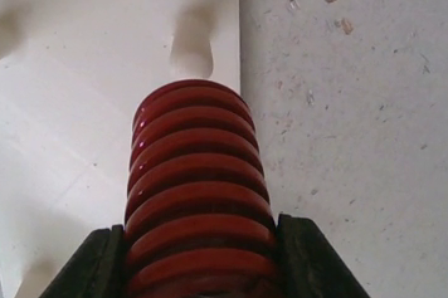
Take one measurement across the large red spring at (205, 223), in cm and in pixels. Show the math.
Real span ≈ 2.7 cm
Edge pixels: (125, 236), (271, 213)
Span in the image = √((271 - 125)² + (236 - 213)²) = 148 px
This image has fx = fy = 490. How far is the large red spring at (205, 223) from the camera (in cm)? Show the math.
Distance = focal length · real span / span in the image = 490 · 2.7 / 148 = 8.9 cm
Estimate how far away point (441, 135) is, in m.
0.23
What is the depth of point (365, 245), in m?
0.25
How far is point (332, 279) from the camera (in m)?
0.07
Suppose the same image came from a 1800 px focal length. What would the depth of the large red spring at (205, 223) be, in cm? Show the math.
Distance = focal length · real span / span in the image = 1800 · 2.7 / 148 = 32.8 cm
